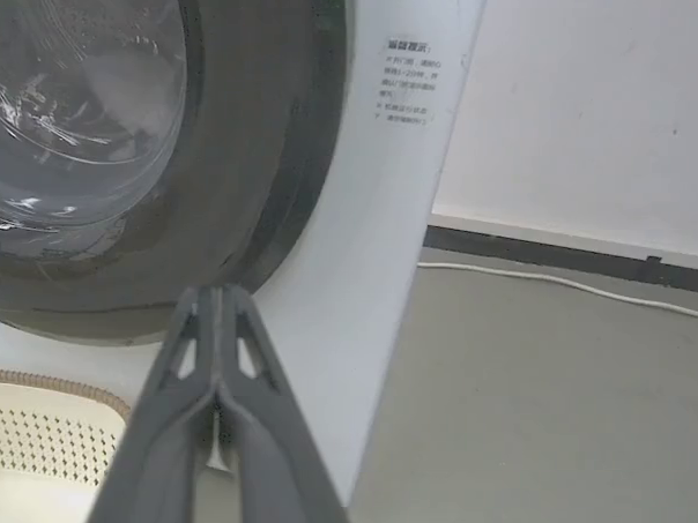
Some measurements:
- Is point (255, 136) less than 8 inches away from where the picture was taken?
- No.
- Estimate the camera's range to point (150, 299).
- About 15.6 inches.
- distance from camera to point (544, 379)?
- About 33.0 inches.
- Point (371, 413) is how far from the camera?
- About 19.9 inches.
